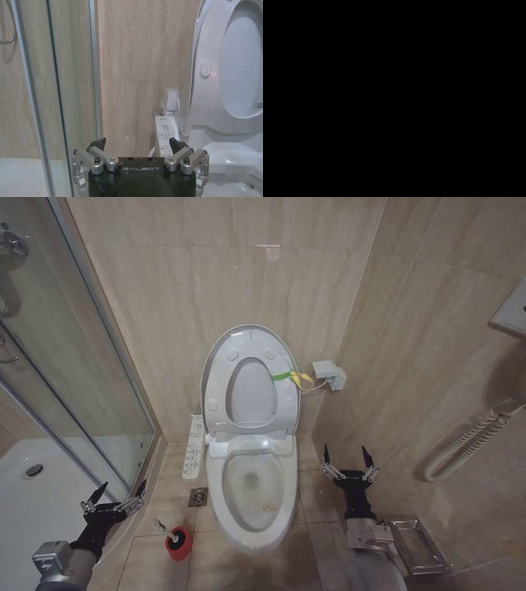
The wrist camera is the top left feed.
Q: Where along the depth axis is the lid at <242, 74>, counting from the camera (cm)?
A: 49.5 centimeters
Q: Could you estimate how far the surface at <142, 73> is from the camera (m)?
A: 0.749 meters
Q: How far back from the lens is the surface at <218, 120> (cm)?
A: 43.9 centimeters
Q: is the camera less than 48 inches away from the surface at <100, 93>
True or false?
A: true
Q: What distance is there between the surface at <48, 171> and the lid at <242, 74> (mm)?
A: 676 millimeters
